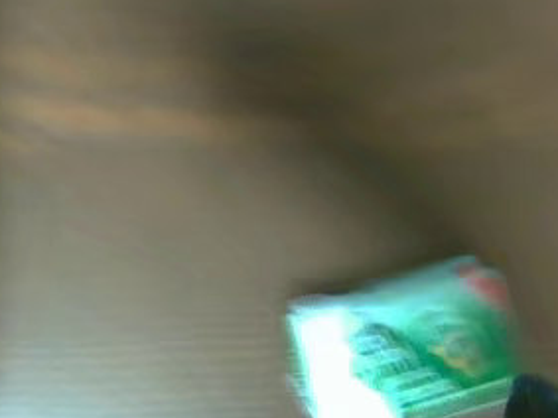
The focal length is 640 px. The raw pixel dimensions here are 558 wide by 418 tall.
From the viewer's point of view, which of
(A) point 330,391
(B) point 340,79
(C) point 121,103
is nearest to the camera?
(A) point 330,391

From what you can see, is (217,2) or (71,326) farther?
(217,2)

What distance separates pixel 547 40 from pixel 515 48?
1.7cm

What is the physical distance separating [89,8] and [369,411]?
0.221 m

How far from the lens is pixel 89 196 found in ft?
0.940

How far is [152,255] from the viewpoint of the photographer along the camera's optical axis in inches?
11.39

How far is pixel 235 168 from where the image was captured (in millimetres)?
301

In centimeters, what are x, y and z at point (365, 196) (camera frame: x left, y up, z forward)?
(-3.9, 0.6, 31.1)

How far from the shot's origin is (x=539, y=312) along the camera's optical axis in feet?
1.051

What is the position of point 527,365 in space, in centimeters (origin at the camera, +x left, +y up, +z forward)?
(-11.3, -7.2, 31.6)

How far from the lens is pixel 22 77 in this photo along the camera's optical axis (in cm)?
28.6

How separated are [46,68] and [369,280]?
0.596ft

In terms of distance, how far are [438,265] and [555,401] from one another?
22.9 cm

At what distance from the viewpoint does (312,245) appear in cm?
30.4

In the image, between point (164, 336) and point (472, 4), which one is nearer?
point (164, 336)

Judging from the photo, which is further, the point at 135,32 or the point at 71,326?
the point at 135,32

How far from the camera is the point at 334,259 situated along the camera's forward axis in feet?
1.001

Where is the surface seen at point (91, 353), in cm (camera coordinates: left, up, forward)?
(8.4, -6.5, 27.9)

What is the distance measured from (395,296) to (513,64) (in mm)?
136

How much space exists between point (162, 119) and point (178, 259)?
0.217 ft

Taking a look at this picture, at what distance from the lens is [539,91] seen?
33.3 cm

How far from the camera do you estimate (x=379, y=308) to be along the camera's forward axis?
280 mm

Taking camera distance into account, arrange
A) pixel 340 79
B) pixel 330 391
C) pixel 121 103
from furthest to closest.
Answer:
1. pixel 340 79
2. pixel 121 103
3. pixel 330 391
